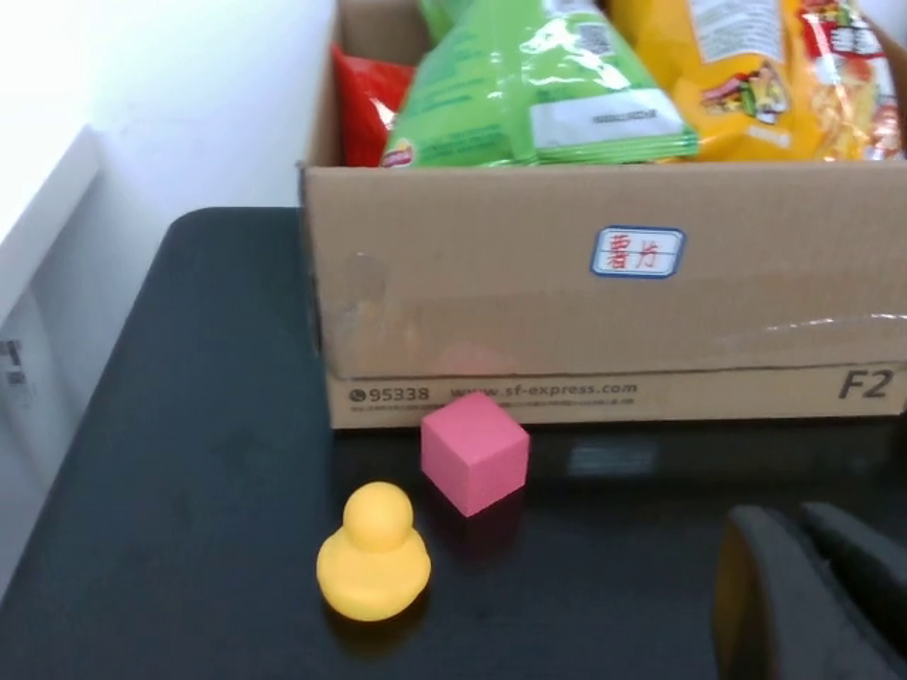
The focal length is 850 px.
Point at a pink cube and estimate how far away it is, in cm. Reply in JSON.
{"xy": [475, 452], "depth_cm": 37.4}
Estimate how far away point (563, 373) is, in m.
0.41
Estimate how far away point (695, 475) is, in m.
0.41
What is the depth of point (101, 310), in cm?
68.1
